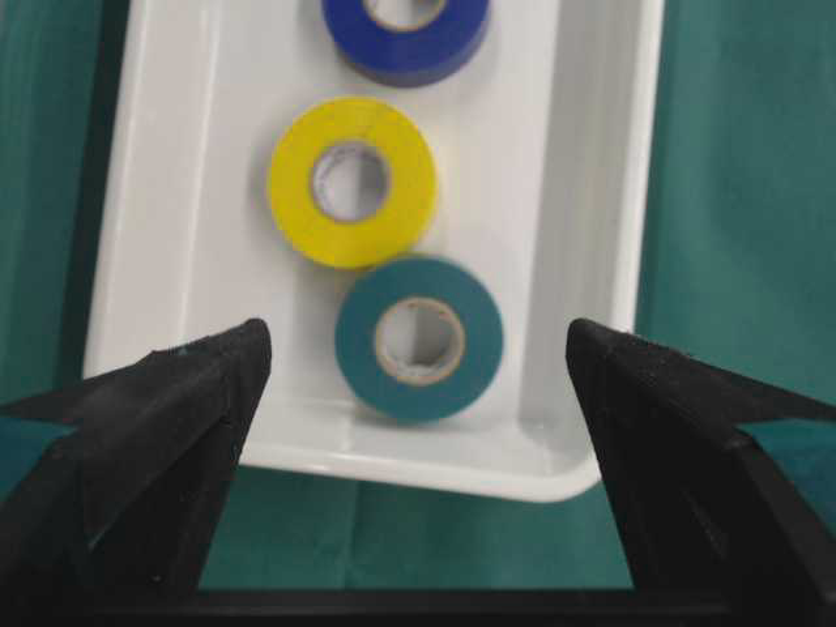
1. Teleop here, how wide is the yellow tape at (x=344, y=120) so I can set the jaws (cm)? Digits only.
7.3
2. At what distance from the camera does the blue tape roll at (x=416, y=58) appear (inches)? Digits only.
14.3
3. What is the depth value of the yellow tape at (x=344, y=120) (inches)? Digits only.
14.4
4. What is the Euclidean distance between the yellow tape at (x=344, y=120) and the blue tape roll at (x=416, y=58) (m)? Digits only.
0.042
